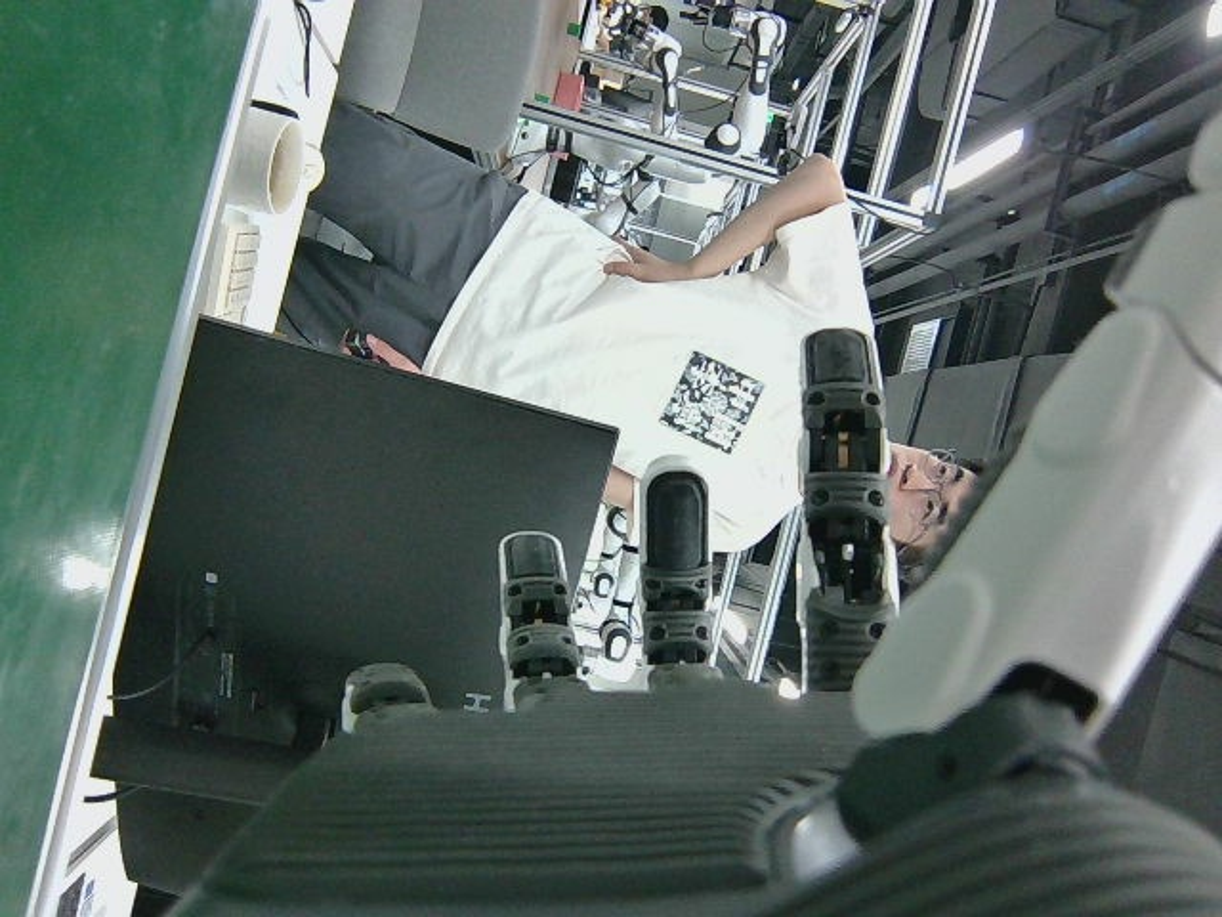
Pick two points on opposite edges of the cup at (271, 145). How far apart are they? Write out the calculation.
Physical size ≈ 9.2 cm
Edges: (260, 211), (279, 107)
Size in the image = √((279 − 260)² + (211 − 107)²) = 106 px
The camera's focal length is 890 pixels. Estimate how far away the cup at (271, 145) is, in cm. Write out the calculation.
Distance = focal length × physical size ÷ size in the image = 890 × 9.2 ÷ 106 = 77.2 cm
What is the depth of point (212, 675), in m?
0.643
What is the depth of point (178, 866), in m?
0.746
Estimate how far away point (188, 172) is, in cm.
19.9
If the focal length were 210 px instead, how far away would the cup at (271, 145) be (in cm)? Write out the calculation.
Distance = focal length × physical size ÷ size in the image = 210 × 9.2 ÷ 106 = 18.2 cm
